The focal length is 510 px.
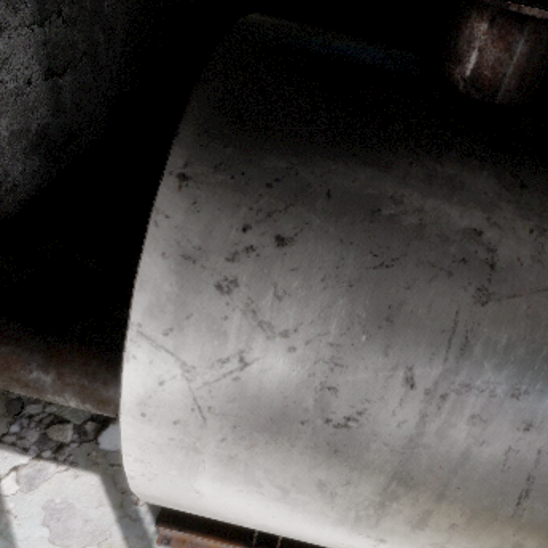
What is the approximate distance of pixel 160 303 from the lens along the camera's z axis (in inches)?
95.2

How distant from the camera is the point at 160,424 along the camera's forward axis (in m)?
2.59

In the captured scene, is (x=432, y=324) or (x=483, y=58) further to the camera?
(x=483, y=58)

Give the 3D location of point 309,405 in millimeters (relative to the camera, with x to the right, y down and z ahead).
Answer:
(178, 634, 2383)

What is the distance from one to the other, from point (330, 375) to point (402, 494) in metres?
0.77

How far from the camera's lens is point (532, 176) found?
7.97 ft

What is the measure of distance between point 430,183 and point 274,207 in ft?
2.46

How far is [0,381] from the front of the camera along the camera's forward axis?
14.1 feet

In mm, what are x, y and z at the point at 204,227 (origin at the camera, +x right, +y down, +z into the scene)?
(-306, -204, 2403)

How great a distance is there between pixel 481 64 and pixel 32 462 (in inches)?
189

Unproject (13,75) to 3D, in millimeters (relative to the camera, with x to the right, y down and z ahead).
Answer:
(-2601, -1972, 5650)

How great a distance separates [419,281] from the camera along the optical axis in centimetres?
229

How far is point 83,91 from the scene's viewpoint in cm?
697

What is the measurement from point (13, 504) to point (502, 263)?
14.5ft

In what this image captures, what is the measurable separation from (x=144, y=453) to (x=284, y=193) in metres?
1.56

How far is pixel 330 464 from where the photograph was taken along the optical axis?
2.48m

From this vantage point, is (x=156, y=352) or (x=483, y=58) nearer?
(x=156, y=352)

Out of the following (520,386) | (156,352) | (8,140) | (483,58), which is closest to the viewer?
(520,386)

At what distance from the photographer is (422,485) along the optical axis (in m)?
2.42

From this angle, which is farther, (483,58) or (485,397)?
(483,58)

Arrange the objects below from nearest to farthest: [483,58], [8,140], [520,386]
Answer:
[520,386], [483,58], [8,140]

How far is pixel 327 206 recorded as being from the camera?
239cm

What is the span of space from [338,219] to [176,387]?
3.69 ft
